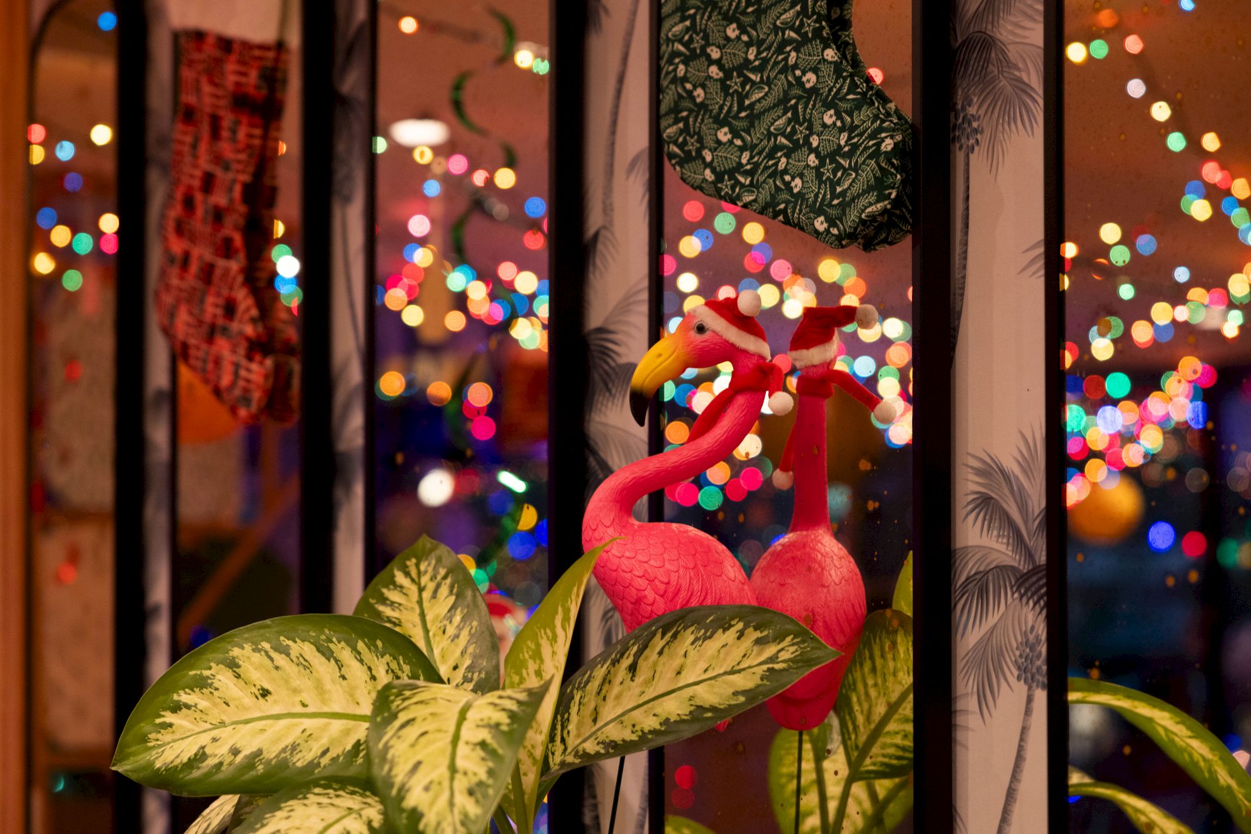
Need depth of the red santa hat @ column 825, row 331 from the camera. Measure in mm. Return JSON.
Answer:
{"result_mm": 1071}
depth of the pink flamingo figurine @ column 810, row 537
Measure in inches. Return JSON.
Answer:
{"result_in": 42.2}
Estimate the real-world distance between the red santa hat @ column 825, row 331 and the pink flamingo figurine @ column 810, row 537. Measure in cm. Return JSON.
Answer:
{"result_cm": 16.6}
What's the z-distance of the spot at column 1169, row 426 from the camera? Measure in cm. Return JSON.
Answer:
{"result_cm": 94.9}
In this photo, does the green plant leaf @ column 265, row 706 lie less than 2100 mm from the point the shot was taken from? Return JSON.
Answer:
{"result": true}
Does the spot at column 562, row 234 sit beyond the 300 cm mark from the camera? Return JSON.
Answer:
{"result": false}
